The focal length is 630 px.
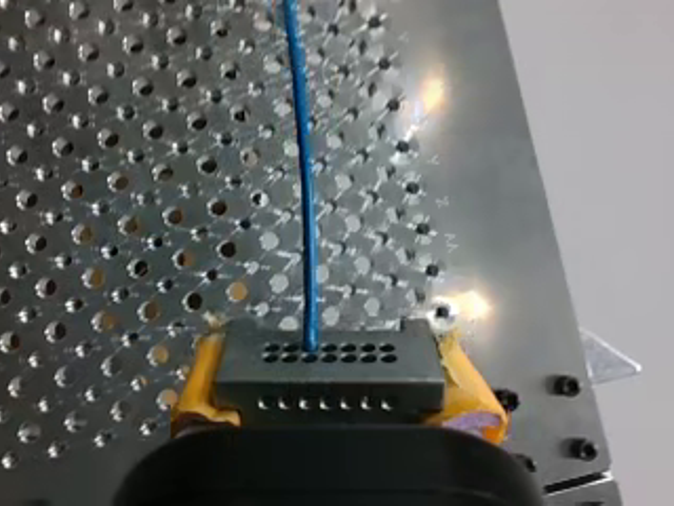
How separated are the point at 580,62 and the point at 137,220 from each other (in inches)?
9.00

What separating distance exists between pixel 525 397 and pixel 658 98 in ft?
0.545

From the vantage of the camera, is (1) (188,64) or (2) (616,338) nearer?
(1) (188,64)

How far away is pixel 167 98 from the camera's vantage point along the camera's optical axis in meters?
0.287

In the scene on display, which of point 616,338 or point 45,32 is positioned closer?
point 45,32

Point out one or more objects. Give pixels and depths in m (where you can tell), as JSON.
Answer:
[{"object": "counter", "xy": [26, 211], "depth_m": 0.276}, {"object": "cable", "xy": [306, 190]}, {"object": "black connector", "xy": [331, 374]}]

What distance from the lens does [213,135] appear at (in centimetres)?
28.8

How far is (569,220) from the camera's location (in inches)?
12.62

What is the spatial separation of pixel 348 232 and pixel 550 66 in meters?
0.134

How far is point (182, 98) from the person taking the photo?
0.288 meters

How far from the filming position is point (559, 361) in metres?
0.298

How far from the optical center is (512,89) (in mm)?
307

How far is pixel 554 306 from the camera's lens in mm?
300

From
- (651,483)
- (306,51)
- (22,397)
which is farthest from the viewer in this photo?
(651,483)

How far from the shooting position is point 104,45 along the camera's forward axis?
0.938 feet

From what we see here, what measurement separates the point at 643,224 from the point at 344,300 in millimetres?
158

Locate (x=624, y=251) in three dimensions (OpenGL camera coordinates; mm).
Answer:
(143, 0, -323)

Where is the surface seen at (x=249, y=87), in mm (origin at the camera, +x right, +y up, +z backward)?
(-40, 76, -294)
